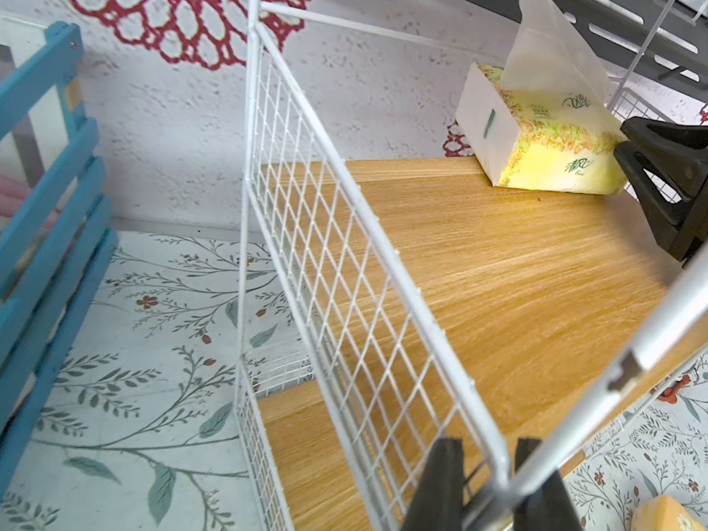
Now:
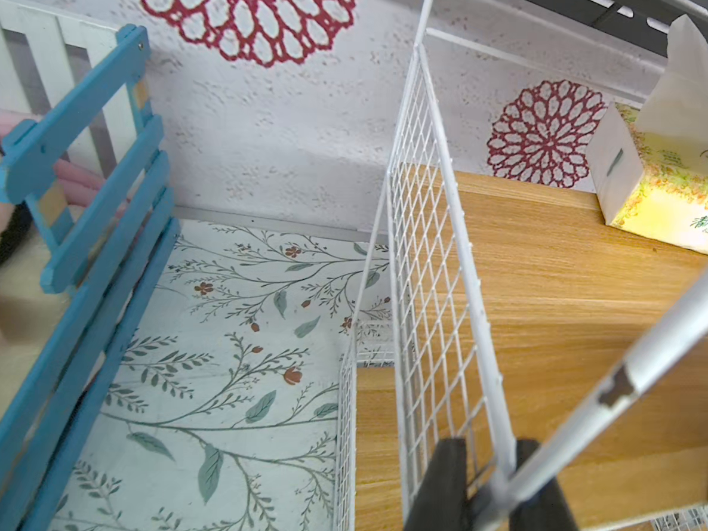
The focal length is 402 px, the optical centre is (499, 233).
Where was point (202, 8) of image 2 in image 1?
[140, 8]
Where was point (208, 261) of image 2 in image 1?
[151, 273]
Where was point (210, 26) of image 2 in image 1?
[149, 27]
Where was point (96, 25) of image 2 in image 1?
[21, 22]
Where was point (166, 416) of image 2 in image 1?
[108, 437]
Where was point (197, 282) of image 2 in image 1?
[140, 296]
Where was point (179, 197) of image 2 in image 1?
[116, 207]
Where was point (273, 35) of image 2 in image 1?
[219, 37]
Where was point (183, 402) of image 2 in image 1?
[128, 421]
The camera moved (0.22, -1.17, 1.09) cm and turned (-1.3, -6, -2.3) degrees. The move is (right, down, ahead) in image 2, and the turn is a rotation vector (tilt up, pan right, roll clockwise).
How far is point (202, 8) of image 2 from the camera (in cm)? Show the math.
Match in image 1: (140, 8)
Lens distortion: small, but non-square pixels can throw off triangulation
Depth by eye ≈ 34.8 cm
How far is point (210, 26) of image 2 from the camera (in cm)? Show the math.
Match in image 1: (149, 27)
Lens distortion: small, but non-square pixels can throw off triangulation
Depth by eye ≈ 35.9 cm
